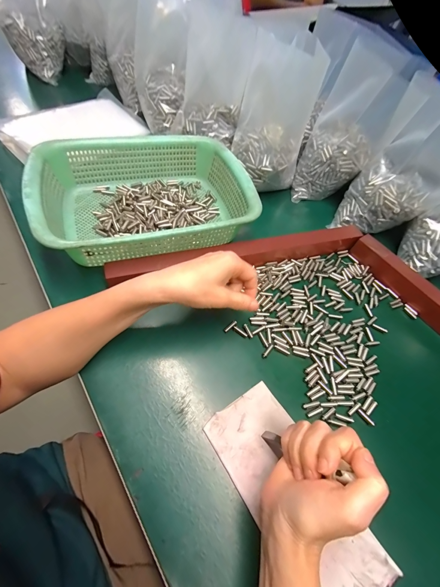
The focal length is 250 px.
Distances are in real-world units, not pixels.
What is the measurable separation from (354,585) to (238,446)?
142 millimetres

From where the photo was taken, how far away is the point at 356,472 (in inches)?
7.02

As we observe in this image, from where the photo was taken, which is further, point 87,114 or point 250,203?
point 87,114

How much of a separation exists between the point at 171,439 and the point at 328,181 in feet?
1.584

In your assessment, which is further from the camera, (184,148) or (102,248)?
(184,148)

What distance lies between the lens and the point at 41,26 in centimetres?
56.1

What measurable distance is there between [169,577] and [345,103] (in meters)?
0.620

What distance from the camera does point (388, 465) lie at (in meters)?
0.482

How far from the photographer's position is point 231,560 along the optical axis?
0.221 meters

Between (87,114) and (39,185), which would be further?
(87,114)

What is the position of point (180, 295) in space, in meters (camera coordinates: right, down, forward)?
(-0.038, 0.002, 0.242)

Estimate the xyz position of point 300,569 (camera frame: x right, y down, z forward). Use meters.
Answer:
(0.053, 0.184, 0.168)

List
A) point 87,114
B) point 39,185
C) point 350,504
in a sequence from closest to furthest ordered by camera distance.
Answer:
point 350,504, point 39,185, point 87,114

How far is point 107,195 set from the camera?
0.425 metres

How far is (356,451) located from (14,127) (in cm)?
72.6

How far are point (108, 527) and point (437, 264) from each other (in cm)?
59.5

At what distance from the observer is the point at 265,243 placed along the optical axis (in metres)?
0.380

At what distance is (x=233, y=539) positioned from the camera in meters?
0.229

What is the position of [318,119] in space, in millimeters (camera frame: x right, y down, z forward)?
(177, -313, 454)

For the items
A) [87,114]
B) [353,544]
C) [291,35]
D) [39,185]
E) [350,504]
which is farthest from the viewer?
[87,114]

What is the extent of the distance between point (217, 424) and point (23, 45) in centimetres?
88.6

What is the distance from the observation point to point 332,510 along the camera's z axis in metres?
0.165

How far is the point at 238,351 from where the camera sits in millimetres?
324
